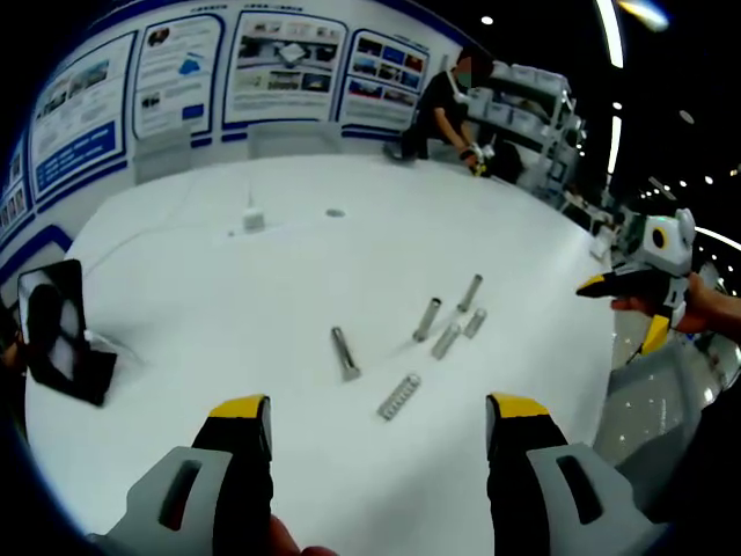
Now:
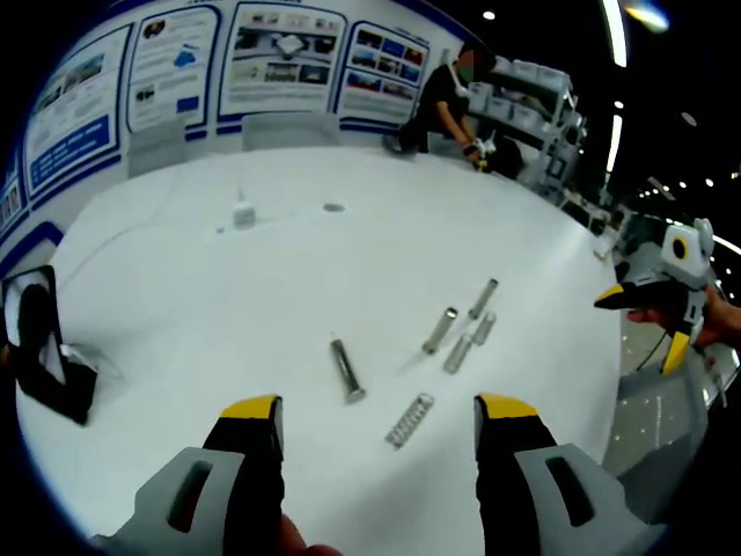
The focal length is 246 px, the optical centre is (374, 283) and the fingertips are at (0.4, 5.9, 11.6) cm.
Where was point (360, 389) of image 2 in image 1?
[356, 368]
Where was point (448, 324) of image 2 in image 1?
[434, 314]
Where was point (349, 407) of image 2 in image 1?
[345, 385]
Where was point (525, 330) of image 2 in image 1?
[514, 325]
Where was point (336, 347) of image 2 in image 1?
[335, 334]
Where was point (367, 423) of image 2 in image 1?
[360, 399]
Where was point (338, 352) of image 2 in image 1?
[337, 337]
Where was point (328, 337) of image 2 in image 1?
[328, 326]
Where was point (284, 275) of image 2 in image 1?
[290, 273]
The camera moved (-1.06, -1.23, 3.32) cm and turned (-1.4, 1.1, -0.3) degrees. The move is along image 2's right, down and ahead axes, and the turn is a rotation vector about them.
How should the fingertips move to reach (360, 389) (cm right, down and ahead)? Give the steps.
Match in image 1: (356, 368)
Lens distortion: too large to triangulate
Depth ~ 18.3 cm
Right of the camera ~ -1.1 cm
Down from the camera ~ 8.4 cm
From the fingertips = (right, down, depth) - fingertips = (-1.1, 8.4, 18.3) - (0.4, 5.9, 11.6) = (-1.5, 2.5, 6.7) cm
Between the fingers? no
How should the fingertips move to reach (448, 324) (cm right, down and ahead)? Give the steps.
Match in image 1: (434, 314)
Lens distortion: too large to triangulate
Depth ~ 21.0 cm
Right of the camera ~ 6.6 cm
Down from the camera ~ 3.6 cm
From the fingertips = (right, down, depth) - fingertips = (6.6, 3.6, 21.0) - (0.4, 5.9, 11.6) = (6.2, -2.3, 9.4) cm
Between the fingers? no
